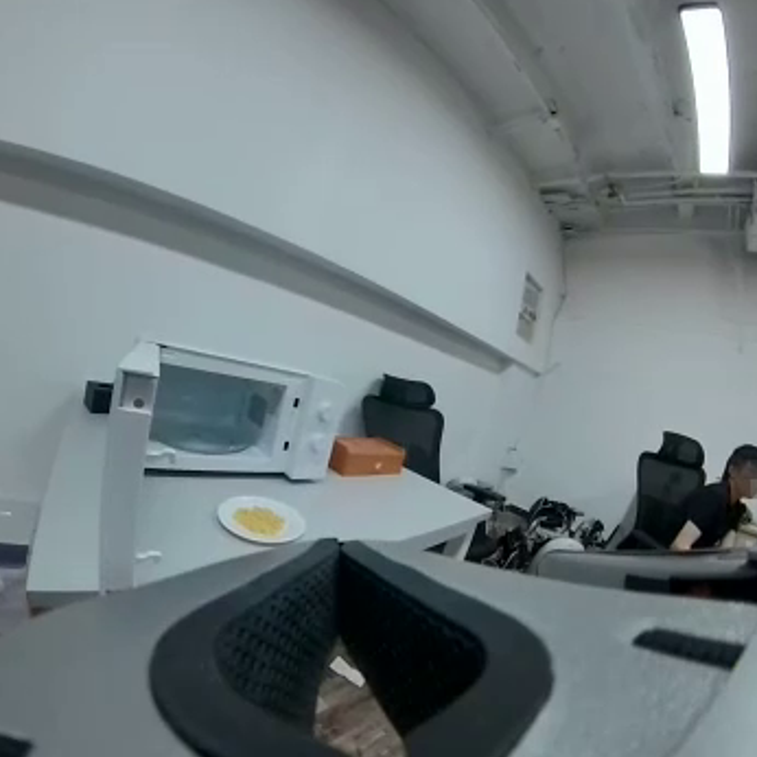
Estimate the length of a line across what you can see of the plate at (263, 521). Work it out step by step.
Physical span ≈ 15.4 cm
Edges: (216, 514), (305, 527)
Span in the image = √((305 - 216)² + (527 - 514)²) = 90 px
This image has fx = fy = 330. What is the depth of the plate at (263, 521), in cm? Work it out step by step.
Depth = focal length × physical span / span in the image = 330 × 15.4 / 90 = 56.5 cm
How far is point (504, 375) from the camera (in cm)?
272.0
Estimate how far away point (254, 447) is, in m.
0.796
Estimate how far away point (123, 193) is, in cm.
97.0
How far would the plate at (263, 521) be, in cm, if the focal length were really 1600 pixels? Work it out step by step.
Depth = focal length × physical span / span in the image = 1600 × 15.4 / 90 = 273.8 cm
